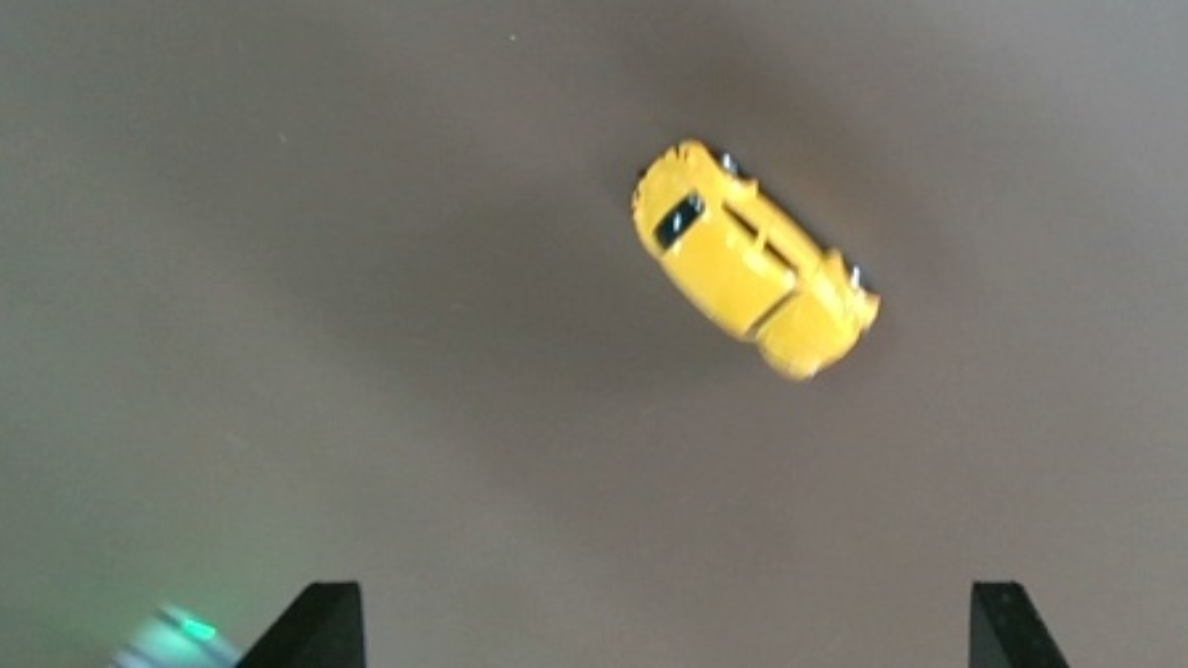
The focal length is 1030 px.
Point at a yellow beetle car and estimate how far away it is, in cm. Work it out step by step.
Location: (788, 295)
Opposite edges: (644, 172), (848, 350)
Span in pixels = sqrt((848 - 644)^2 + (350 - 172)^2) = 271 px
Physical span ≈ 10.5 cm
Distance = focal length * physical span / span in pixels = 1030 * 10.5 / 271 = 39.9 cm
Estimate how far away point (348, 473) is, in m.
0.494
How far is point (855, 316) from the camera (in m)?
0.397
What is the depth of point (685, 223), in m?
0.379
